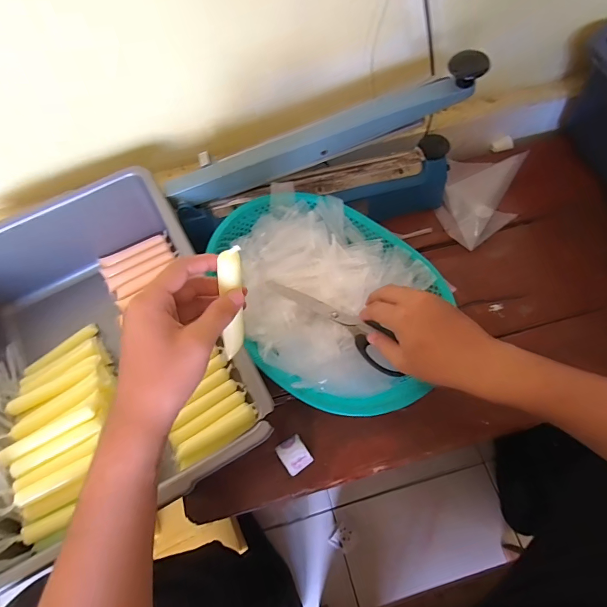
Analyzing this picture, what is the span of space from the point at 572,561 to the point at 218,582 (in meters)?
0.432

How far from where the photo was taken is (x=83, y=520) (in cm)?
23.6

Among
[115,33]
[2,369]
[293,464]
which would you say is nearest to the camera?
[293,464]

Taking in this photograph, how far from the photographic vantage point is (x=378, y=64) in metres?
0.548

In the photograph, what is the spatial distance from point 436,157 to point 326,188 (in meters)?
0.162

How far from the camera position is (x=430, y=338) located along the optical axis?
13.07 inches

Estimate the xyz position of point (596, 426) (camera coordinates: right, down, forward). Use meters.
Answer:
(0.233, 0.098, 0.303)

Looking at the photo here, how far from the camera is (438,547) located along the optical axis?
685 millimetres

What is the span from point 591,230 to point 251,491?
0.596 m

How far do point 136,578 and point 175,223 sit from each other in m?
0.351

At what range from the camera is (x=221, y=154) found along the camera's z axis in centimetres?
60.4

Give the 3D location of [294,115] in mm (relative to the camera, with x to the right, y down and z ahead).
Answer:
(-14, -292, 593)

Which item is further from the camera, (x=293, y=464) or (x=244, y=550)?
(x=244, y=550)

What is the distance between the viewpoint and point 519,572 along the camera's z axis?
473mm

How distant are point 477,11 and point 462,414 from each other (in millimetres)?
542

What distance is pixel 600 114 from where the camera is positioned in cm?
56.2

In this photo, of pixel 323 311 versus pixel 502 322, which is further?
pixel 502 322

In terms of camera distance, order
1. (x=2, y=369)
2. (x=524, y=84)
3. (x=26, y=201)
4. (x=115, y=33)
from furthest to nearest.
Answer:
(x=115, y=33) > (x=524, y=84) > (x=26, y=201) > (x=2, y=369)

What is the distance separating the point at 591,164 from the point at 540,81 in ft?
0.553

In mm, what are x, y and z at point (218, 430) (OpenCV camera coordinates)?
(-107, 158, 475)

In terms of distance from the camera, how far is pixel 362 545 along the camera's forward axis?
2.234ft

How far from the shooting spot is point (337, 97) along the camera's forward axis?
581 millimetres

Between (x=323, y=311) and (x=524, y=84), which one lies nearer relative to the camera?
(x=323, y=311)
